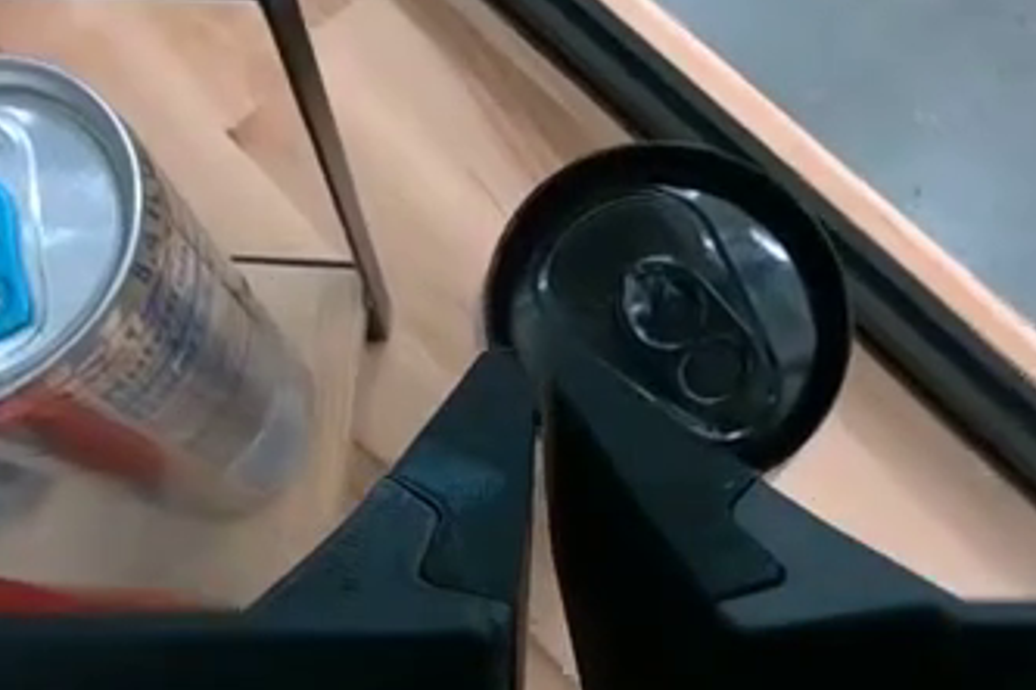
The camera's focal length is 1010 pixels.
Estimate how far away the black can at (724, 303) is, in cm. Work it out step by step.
Physical size ≈ 5.2 cm
Endpoints: (520, 211), (846, 358)
Size in pixels = √((846 − 520)² + (358 − 211)²) = 358 px
Distance from the camera = focal length × physical size ÷ size in pixels = 1010 × 5.2 ÷ 358 = 14.7 cm
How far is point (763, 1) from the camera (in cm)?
126.4
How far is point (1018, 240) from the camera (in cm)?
113.4
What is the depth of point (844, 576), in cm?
6.1
